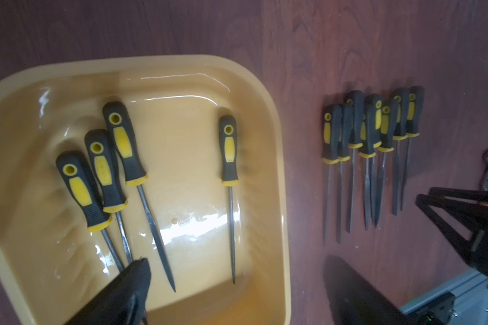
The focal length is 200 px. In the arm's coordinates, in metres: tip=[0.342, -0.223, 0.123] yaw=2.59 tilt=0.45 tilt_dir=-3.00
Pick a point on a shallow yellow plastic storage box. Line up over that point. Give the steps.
Shallow yellow plastic storage box: at (36, 269)
Spot straight below the gripper: (200, 184)
Gap right in the image ≈ -0.106 m
Gap up in the image ≈ -0.019 m
Image right, in the arm's axes = (cos(yaw), sin(yaw)) = (cos(2.59), sin(2.59)) = (-0.852, 0.524)
Image up, in the arm's axes = (-sin(yaw), cos(yaw)) = (-0.524, -0.852)
Move = gap right * image right + gap up * image up = -0.106 * (-0.852, 0.524) + (-0.019) * (-0.524, -0.852) = (0.100, -0.039) m
Goal = tip + move = (0.342, -0.223) + (0.100, -0.039) = (0.442, -0.262) m
Length of the move = sqrt(0.100^2 + (-0.039)^2) = 0.107 m
Lined up to begin with (within 0.02 m)? 0.107 >= 0.02, so no
